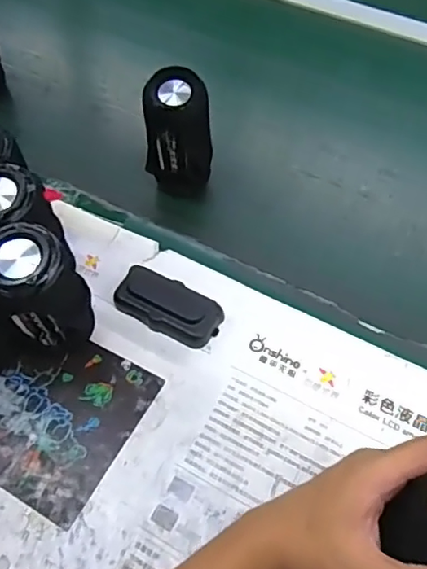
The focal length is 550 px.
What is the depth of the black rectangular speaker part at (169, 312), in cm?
55.0
